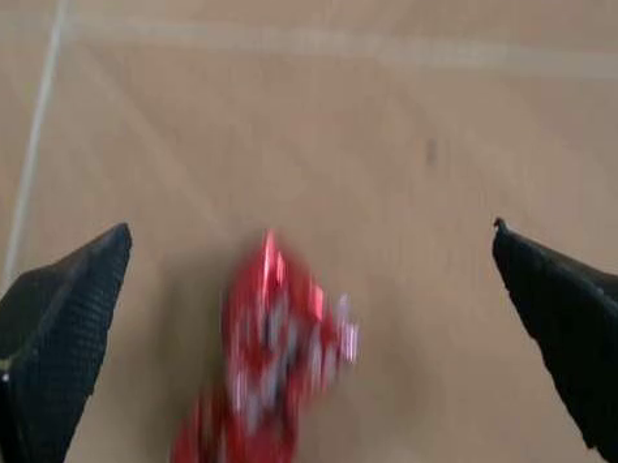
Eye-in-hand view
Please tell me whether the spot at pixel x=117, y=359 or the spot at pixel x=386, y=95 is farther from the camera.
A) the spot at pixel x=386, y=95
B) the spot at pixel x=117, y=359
A) the spot at pixel x=386, y=95
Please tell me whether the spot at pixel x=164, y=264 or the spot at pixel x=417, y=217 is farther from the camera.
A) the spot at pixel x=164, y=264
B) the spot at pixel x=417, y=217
B) the spot at pixel x=417, y=217
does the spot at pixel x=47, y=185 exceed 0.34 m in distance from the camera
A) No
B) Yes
A) No
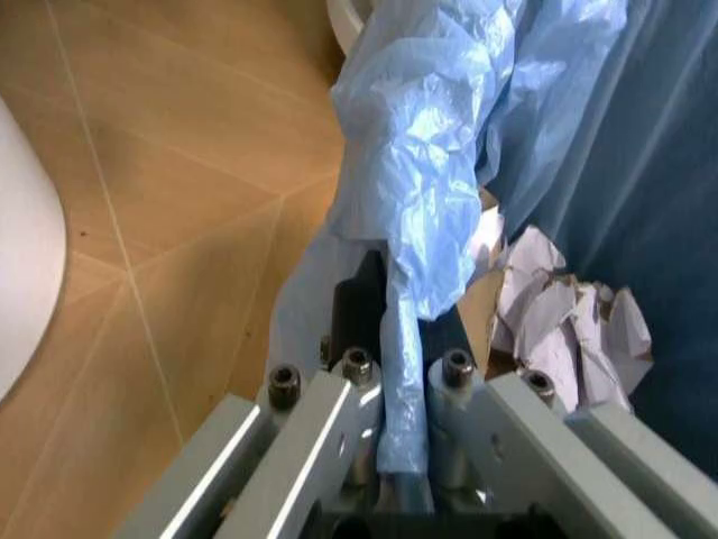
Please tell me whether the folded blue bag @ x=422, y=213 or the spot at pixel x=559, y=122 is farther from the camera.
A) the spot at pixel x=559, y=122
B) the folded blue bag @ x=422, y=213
A) the spot at pixel x=559, y=122
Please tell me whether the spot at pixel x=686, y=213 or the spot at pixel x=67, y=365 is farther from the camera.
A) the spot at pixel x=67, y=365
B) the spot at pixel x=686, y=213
A) the spot at pixel x=67, y=365
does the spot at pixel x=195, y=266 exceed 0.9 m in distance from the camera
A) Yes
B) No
B) No
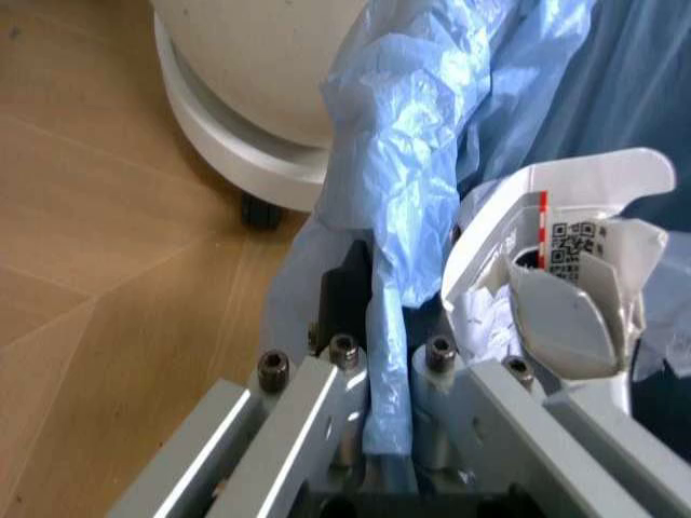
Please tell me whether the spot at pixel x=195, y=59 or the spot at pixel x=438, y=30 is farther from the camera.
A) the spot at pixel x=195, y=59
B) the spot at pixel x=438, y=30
A) the spot at pixel x=195, y=59
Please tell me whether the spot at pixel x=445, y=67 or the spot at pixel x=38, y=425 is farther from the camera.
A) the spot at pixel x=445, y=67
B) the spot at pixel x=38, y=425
B) the spot at pixel x=38, y=425
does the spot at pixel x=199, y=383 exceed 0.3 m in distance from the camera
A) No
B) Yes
B) Yes
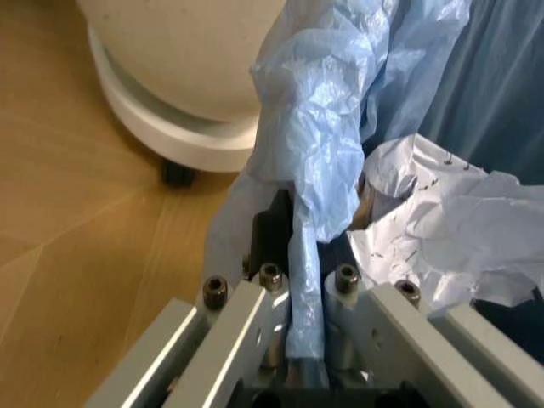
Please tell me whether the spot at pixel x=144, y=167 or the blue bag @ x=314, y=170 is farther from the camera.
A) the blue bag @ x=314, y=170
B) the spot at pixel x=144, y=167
B) the spot at pixel x=144, y=167
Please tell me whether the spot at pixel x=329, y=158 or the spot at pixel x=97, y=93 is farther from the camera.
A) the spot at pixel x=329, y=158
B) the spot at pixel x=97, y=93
B) the spot at pixel x=97, y=93
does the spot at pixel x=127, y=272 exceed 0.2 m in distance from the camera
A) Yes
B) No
A) Yes
